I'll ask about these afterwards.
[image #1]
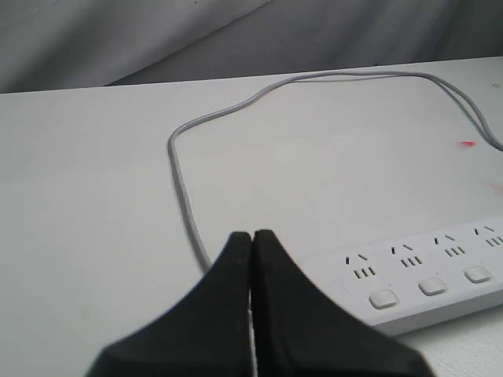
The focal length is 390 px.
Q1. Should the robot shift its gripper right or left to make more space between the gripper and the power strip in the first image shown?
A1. Left.

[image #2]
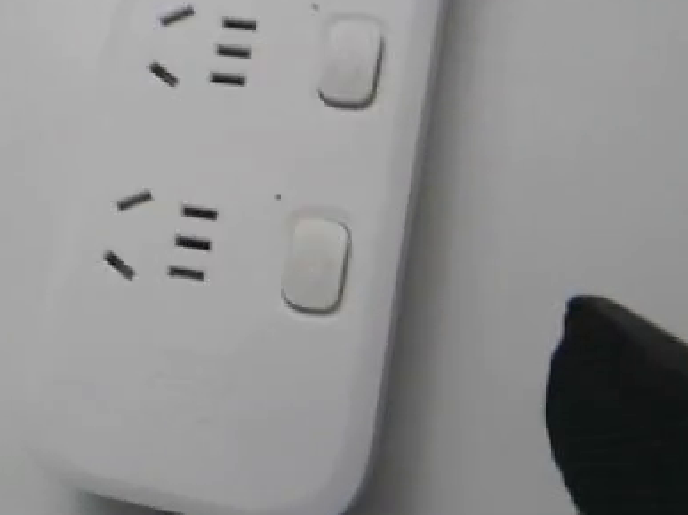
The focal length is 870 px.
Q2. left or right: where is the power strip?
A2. Left.

